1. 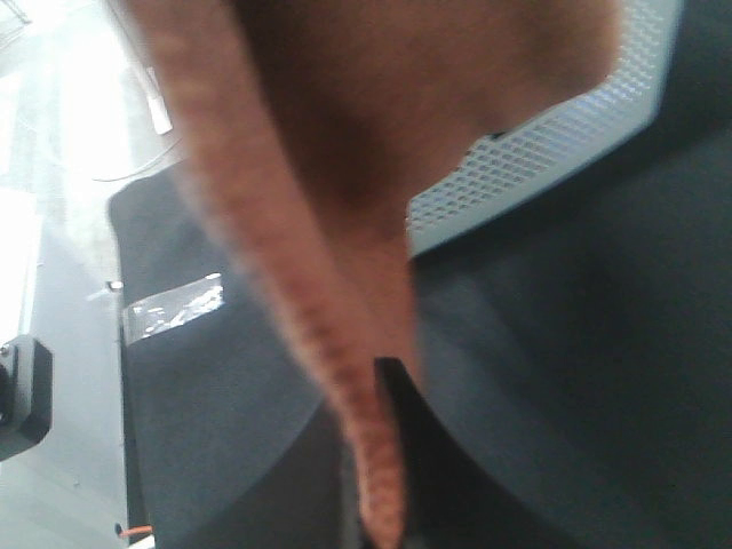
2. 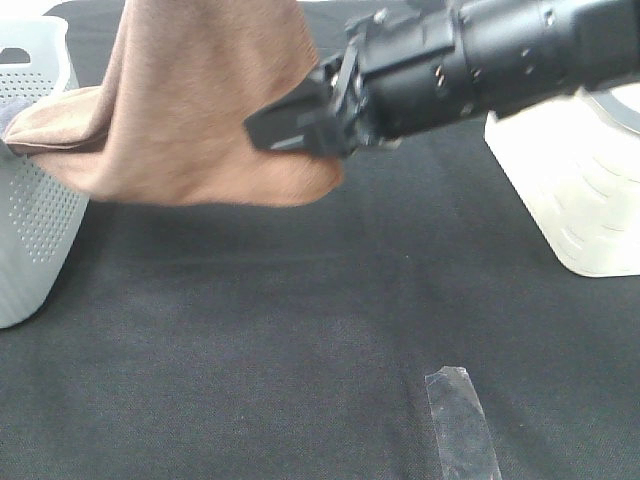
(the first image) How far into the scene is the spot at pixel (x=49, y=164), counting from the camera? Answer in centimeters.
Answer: 182.4 centimetres
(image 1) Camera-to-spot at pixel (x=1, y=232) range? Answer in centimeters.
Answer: 112.6 centimetres
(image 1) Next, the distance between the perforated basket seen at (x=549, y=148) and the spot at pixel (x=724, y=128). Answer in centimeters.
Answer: 16.0 centimetres
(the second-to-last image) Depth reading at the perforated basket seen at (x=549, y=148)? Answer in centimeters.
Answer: 43.5 centimetres
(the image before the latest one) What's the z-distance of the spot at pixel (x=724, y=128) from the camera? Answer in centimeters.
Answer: 47.3 centimetres
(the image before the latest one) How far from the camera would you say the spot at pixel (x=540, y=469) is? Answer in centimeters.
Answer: 34.1 centimetres
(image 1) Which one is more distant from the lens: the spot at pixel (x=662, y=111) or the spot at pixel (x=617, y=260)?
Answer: the spot at pixel (x=662, y=111)
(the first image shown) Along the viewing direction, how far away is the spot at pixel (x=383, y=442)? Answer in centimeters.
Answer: 9.1 centimetres
